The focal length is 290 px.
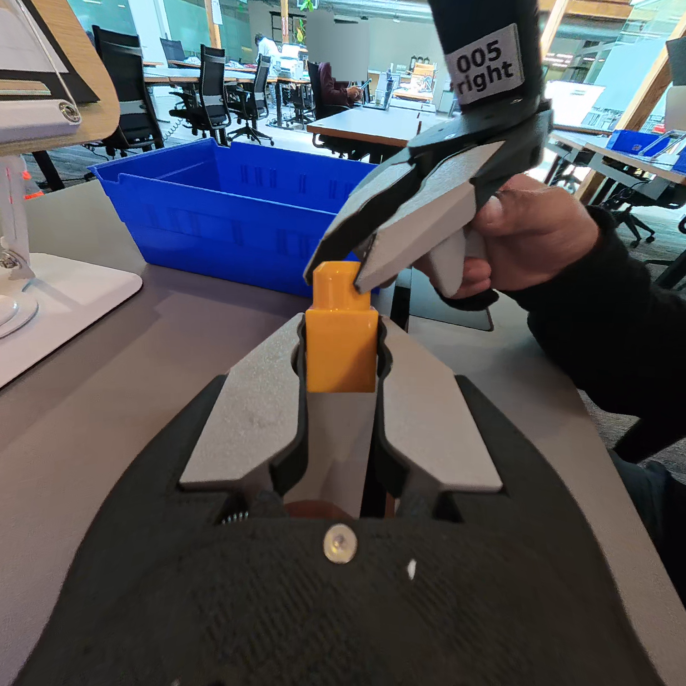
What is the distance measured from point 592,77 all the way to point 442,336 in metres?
6.776

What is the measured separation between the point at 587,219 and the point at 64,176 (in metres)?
3.952

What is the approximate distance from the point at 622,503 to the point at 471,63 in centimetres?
29.2

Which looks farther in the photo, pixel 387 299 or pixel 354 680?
pixel 387 299

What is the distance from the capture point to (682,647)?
14.3 cm

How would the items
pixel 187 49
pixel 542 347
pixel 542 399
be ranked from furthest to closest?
1. pixel 187 49
2. pixel 542 347
3. pixel 542 399

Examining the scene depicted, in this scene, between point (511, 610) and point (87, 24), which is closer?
point (511, 610)

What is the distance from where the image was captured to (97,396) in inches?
8.37

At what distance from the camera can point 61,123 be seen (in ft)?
0.661

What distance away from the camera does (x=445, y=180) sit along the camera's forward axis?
13.0cm

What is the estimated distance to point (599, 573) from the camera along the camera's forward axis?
0.163 ft

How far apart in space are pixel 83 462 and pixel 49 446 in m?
0.028

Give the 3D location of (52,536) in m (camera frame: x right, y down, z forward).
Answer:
(-0.152, 0.101, 0.151)

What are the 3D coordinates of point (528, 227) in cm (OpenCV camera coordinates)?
(11.1, -6.9, 17.3)

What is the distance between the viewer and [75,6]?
400.2 centimetres

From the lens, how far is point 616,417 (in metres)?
1.200

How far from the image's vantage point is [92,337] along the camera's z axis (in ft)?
0.833
